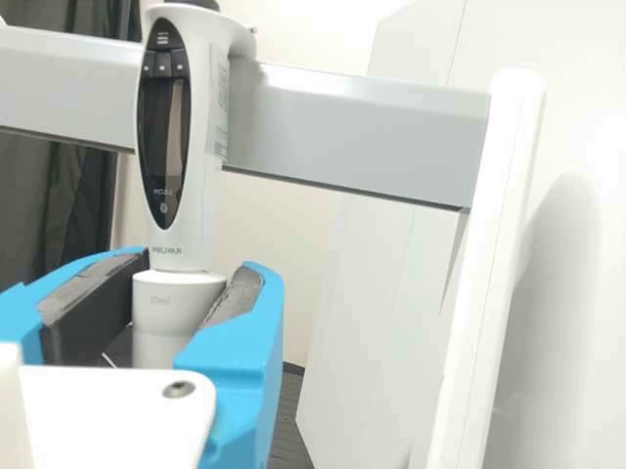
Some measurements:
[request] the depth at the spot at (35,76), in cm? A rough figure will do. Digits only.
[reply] 21
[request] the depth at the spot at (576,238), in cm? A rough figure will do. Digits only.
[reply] 20
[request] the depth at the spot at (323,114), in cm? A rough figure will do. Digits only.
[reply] 19
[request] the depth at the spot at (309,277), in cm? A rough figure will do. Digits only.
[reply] 103
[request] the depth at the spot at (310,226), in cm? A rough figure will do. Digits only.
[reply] 102
